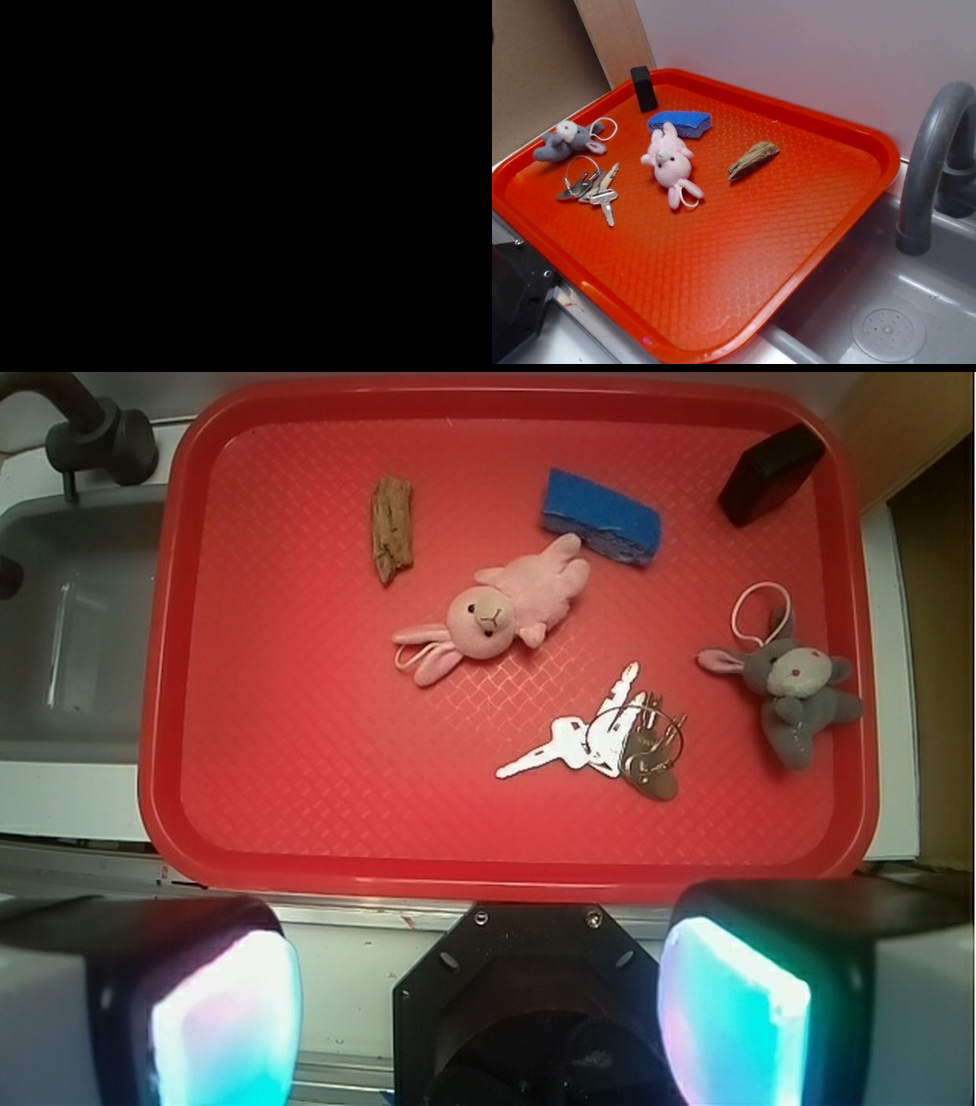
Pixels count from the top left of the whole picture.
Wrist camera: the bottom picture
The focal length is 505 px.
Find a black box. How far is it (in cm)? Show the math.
Location: (771, 474)
Opposite edges: (726, 515), (811, 430)
Apparent span = √((811 − 726)² + (515 − 430)²) = 120 px
Real span ≈ 6.0 cm
Depth = focal length × real span ÷ apparent span = 505 × 6.0 ÷ 120 = 25.2 cm
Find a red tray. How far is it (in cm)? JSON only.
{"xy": [231, 830], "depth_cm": 28.1}
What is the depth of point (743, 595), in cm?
28.2
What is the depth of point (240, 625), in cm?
29.2
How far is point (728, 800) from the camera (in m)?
0.27
